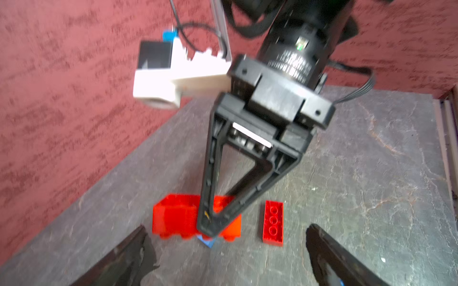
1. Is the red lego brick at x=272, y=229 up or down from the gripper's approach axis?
Down.
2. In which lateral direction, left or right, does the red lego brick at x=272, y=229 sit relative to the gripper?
Right.
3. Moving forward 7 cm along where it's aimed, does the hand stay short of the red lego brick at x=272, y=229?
Yes.
